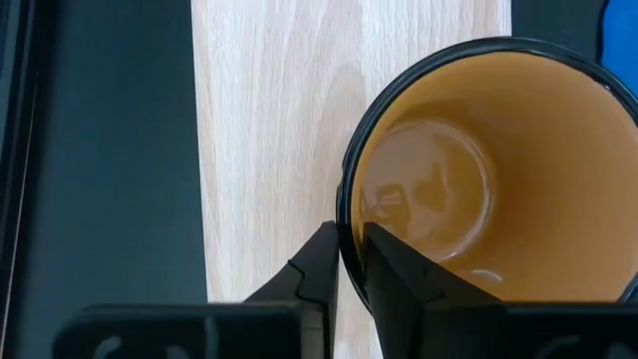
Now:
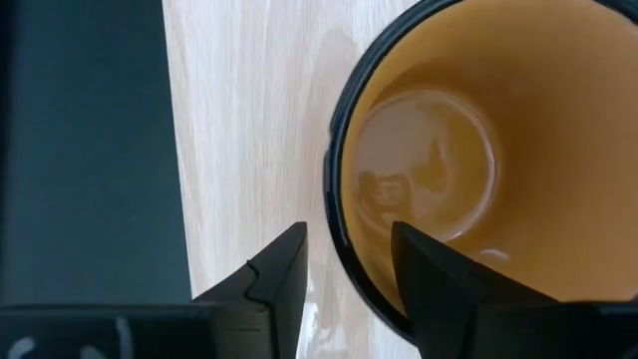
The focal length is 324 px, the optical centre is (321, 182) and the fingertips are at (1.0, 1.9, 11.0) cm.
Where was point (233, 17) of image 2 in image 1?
[255, 53]
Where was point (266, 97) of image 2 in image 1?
[282, 123]
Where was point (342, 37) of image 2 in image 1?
[352, 70]
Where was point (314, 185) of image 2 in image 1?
[323, 204]
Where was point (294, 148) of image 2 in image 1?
[305, 170]
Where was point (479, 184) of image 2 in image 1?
[475, 209]
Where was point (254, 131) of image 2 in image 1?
[270, 154]
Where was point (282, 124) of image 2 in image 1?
[295, 148]
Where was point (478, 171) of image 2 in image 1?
[475, 196]
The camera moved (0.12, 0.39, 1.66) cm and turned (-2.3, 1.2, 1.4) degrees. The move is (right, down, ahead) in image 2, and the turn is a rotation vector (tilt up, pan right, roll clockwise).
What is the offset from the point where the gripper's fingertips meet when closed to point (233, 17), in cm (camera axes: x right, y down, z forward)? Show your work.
Same point in image 1: (255, 53)
Lens distortion: small
Without the rotation = (255, 53) rotated by (2.3, -1.2, -1.4) degrees = (243, 39)
Shift in y = 39 − 17 = 22 px
Pixels from centre = 39 − 182 = -143 px
Depth = (focal length × move down − pixels from centre × move ahead) / shift = (324 × 0.39 − (-143) × 1.66) / 22 = (126.36 − (-237.38)) / 22 = 363.74 / 22 = 16.5 cm
Right of the camera = (x − centre x) × depth / focal length = (233 − 321) × 16.5 / 324 = -4.5 cm
Down from the camera = (y − centre y) × depth / focal length = (17 − 182) × 16.5 / 324 = -8.4 cm
Offset = (right, down, depth) − fingertips = (-4.5, -8.4, 16.5) − (1.0, 1.9, 11.0) = (-5.5, -10.3, 5.5) cm
Would closing now pinch that exact spot? no
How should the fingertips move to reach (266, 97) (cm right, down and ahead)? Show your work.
Same point in image 1: (282, 123)
Lens distortion: small, but the point shifts too little to triangulate reliably
Estimated depth ≈ 16.9 cm
Right of the camera = (x − centre x) × depth / focal length = (266 − 321) × 16.9 / 324 = -2.9 cm
Down from the camera = (y − centre y) × depth / focal length = (97 − 182) × 16.9 / 324 = -4.4 cm
Offset = (right, down, depth) − fingertips = (-2.9, -4.4, 16.9) − (1.0, 1.9, 11.0) = (-3.9, -6.3, 5.9) cm
Would closing now pinch that exact spot? no
